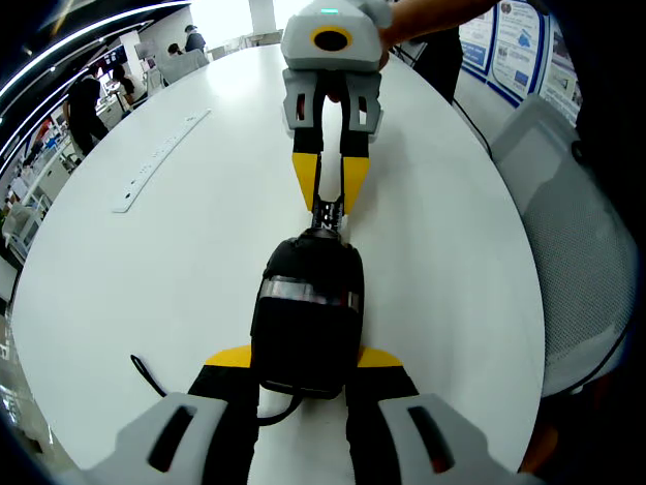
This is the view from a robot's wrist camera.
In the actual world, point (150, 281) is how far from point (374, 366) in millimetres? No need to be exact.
211 mm
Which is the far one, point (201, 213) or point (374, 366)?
point (201, 213)
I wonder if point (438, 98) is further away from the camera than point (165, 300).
yes
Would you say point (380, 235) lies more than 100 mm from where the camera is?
yes
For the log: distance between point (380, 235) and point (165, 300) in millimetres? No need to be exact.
209 mm
